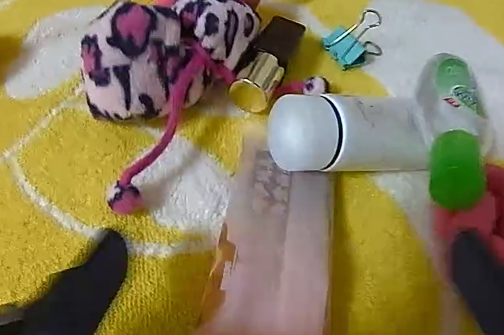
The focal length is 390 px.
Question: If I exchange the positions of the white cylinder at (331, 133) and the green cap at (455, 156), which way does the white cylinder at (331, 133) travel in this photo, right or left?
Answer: right

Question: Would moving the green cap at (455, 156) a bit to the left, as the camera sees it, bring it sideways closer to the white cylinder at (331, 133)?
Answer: yes

